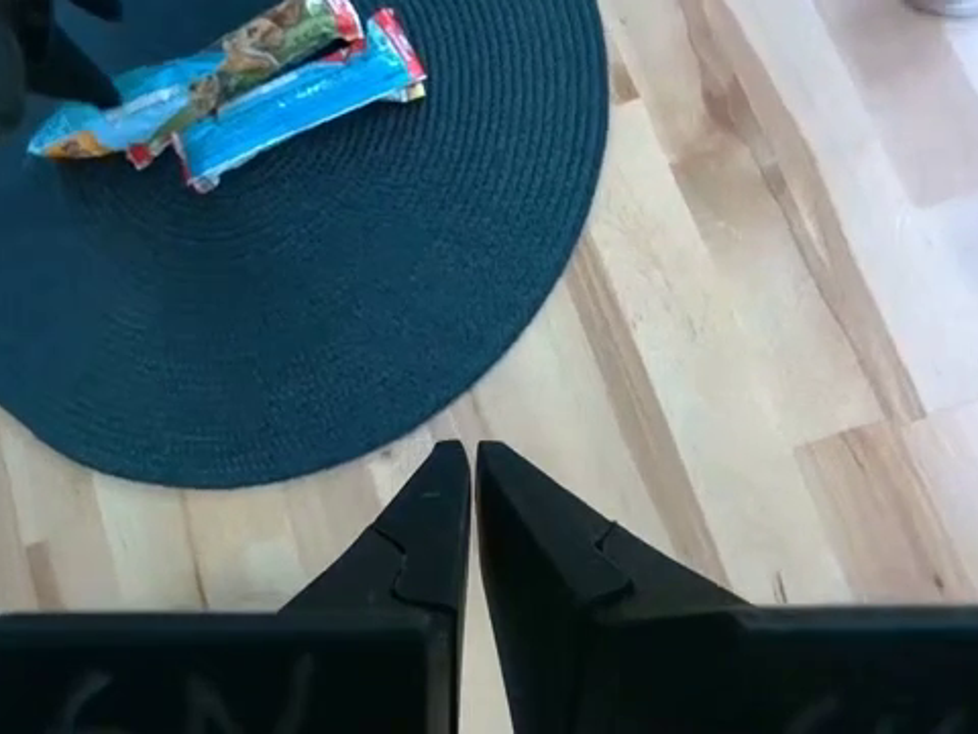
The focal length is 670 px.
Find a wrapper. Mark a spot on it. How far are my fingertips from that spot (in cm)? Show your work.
Where the fingertips would meet: pixel (484, 475), depth ≈ 10.9 cm
Wrapper: pixel (371, 72), depth ≈ 30.2 cm
Ahead = object depth - fingertip depth = 30.2 - 10.9 = 19.3 cm
Right of the fingertips ≈ -3.2 cm
Down from the fingertips ≈ -15.1 cm
Total distance = √(ahead² + right² + down²) = √(19.3² + (-3.2)² + (-15.1)²) = 24.7 cm
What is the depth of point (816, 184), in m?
0.291
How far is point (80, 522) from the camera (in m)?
0.321
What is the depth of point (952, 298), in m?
0.277
